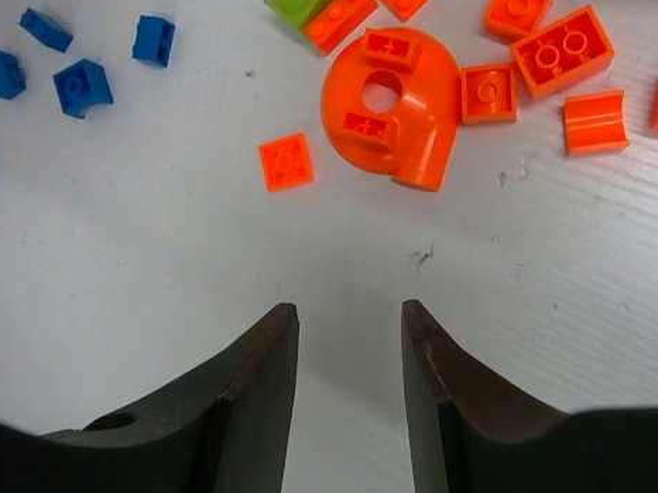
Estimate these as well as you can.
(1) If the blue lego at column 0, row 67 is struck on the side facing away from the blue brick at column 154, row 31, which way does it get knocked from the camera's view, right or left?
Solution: Right.
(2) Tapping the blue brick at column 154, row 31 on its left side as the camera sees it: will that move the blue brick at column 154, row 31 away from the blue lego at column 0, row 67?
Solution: Yes.
